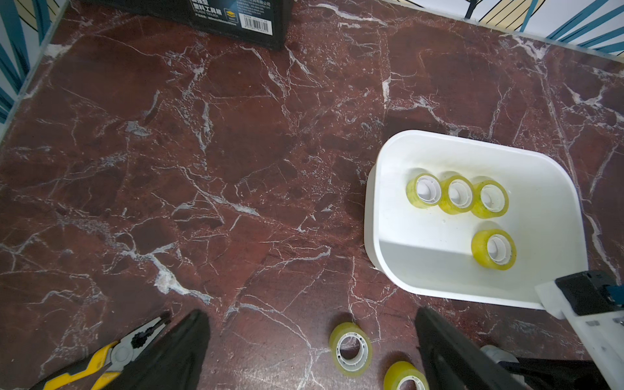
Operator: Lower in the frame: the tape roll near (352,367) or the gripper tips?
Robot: The tape roll near (352,367)
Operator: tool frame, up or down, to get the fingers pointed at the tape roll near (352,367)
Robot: Down
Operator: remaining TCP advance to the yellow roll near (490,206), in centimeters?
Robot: 19 cm
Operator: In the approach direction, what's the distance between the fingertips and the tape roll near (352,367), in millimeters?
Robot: 71 mm
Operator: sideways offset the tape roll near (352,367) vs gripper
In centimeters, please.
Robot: Right 4 cm
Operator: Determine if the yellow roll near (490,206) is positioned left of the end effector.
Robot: Nope
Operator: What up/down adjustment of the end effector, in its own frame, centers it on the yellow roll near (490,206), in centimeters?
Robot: Down 6 cm
